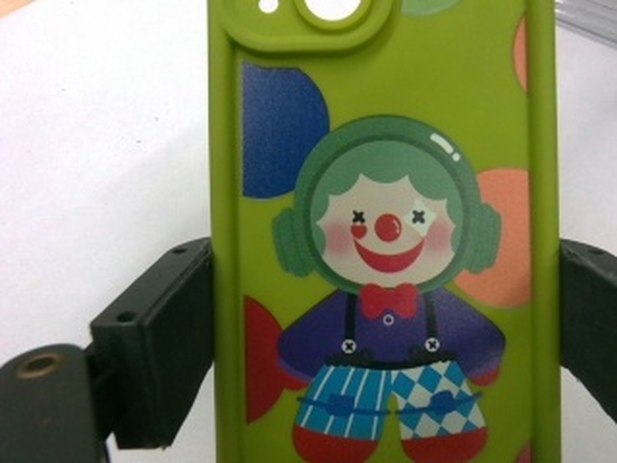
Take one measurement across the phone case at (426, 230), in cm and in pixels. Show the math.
Actual size ≈ 6.8 cm
Opposite edges: (213, 233), (556, 229)
Apparent size = √((556 - 213)² + (233 - 229)²) = 343 px
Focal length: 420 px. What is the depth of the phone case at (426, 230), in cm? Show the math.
Distance = focal length · actual size / apparent size = 420 · 6.8 / 343 = 8.3 cm
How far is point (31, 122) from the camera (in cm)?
22.3
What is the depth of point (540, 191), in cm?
8.2
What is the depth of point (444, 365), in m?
0.08
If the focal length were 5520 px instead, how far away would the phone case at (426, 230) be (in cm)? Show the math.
Distance = focal length · actual size / apparent size = 5520 · 6.8 / 343 = 109.4 cm
